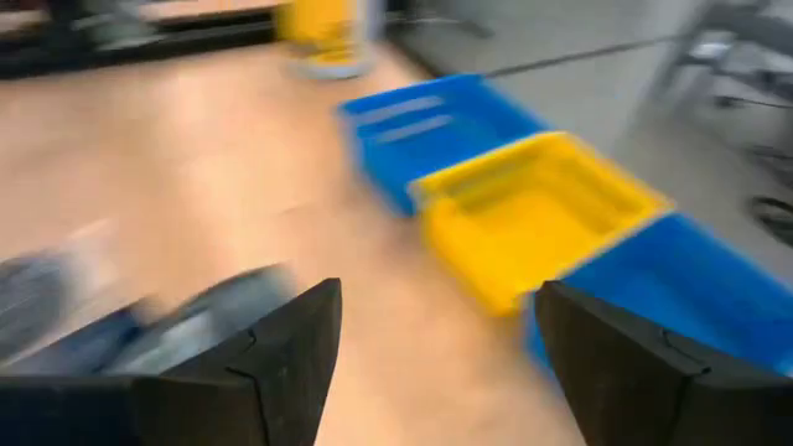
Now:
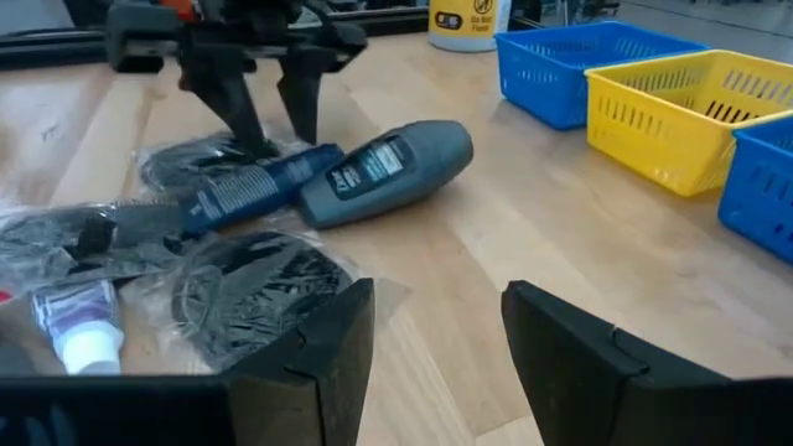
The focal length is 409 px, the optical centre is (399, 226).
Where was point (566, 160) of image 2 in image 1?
[404, 263]
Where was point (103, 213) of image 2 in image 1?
out of view
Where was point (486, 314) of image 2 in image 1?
out of view
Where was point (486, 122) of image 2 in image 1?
[331, 204]
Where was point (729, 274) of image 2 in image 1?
[520, 413]
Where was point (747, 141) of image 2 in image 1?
hidden
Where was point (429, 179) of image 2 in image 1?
hidden
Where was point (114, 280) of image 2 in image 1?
out of view
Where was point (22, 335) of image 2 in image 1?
out of view
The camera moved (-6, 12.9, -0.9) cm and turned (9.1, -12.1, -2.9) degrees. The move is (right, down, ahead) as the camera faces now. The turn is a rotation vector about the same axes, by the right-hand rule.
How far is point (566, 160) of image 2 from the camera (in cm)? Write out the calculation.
Match in image 1: (404, 263)
Lens distortion: small
Without the rotation = (404, 263) rotated by (-9.1, 12.1, 2.9) degrees = (490, 335)
Shift in y = 335 - 160 = 175 px
Pixels from centre = 335 - 226 = 109 px
Depth = (focal length * move down - pixels from centre * move ahead) / shift = (409 * 12.9 - 109 * (-0.9)) / 175 = (5276.1 - (-98.1)) / 175 = 5374.2 / 175 = 30.7 cm
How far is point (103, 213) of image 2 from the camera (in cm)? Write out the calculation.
Match in image 1: out of view, so can't triangulate
Depth by eye ~ 21.4 cm
